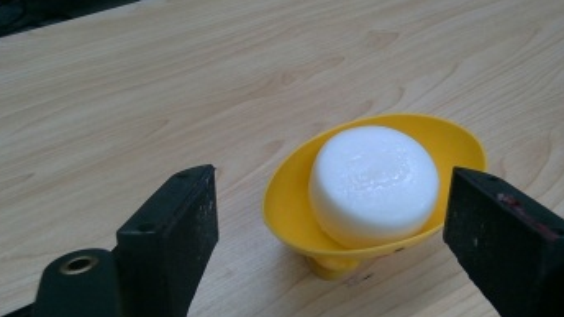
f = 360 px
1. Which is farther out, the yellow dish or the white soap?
My answer is the yellow dish.
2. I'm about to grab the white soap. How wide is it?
About 6.5 centimetres across.
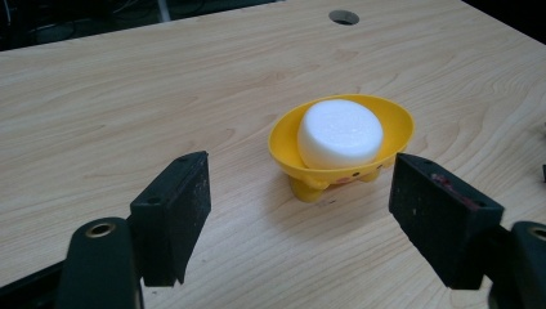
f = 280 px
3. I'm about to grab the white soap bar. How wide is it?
About 6.4 centimetres across.
